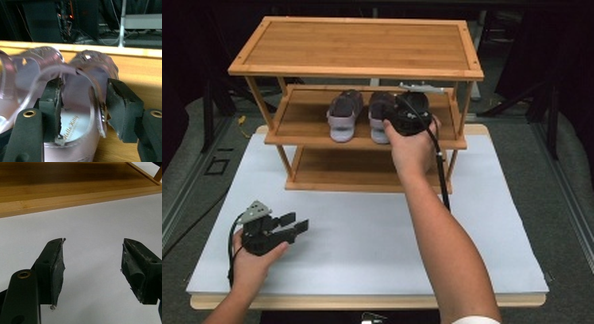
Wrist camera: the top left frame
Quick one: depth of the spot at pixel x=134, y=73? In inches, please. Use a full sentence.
The spot at pixel x=134, y=73 has a depth from the camera of 8.3 inches.
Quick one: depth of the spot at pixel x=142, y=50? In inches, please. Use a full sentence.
The spot at pixel x=142, y=50 has a depth from the camera of 9.7 inches.
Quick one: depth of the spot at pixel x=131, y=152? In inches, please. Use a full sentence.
The spot at pixel x=131, y=152 has a depth from the camera of 5.2 inches.
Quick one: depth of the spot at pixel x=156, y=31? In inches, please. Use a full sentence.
The spot at pixel x=156, y=31 has a depth from the camera of 76.2 inches.
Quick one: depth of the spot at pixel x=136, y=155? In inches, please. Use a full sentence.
The spot at pixel x=136, y=155 has a depth from the camera of 5.1 inches.
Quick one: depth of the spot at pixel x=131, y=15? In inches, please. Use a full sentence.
The spot at pixel x=131, y=15 has a depth from the camera of 62.0 inches.
